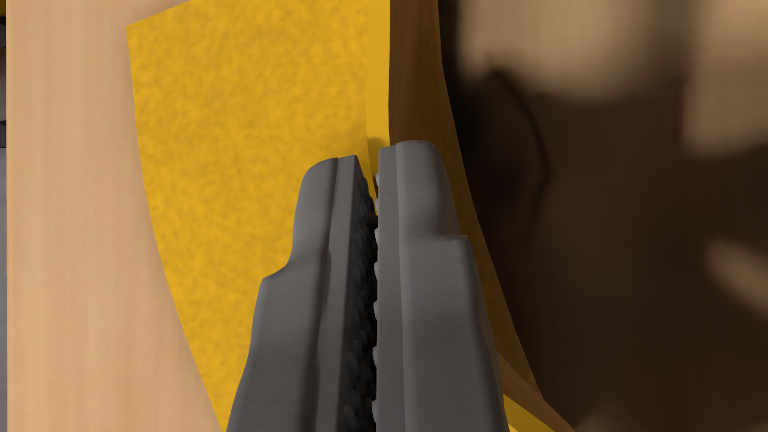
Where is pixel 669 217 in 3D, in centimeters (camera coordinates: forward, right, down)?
(19.4, 8.0, 0.0)

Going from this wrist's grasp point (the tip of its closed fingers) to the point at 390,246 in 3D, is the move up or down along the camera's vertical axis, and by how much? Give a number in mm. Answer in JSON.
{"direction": "down", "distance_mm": 17}

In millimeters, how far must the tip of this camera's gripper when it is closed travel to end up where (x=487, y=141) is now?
61

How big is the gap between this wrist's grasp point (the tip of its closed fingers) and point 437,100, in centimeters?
3.9

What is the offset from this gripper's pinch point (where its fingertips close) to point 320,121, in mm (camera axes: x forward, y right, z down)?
(52, -18, -14)

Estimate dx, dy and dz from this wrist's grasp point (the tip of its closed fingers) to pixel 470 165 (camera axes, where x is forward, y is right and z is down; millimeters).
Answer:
(53, 25, -1)

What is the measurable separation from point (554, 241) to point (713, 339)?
0.05 m

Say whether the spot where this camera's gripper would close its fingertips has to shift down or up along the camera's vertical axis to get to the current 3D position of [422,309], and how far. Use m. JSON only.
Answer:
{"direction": "down", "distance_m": 0.025}

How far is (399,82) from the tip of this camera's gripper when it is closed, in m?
0.02

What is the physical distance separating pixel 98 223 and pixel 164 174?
0.089 ft

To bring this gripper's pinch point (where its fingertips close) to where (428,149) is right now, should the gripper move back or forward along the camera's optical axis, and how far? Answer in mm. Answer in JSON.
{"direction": "back", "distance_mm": 27}

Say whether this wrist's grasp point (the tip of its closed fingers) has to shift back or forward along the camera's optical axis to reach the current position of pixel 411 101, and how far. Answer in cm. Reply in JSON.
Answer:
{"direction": "forward", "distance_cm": 2.2}

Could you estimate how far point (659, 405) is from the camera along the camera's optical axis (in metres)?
0.19

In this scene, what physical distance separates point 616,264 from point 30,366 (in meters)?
0.17

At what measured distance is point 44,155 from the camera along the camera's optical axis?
20.7 centimetres

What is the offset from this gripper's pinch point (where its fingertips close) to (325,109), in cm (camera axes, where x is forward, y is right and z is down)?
(5.2, -1.6, -1.7)

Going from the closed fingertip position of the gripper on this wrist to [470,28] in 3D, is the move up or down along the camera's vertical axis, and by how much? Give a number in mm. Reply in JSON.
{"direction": "up", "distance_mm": 41}

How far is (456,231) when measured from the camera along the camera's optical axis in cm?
11.1

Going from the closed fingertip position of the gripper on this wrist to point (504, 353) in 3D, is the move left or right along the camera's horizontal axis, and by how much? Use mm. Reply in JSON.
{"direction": "right", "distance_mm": 30}

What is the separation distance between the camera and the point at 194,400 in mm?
204
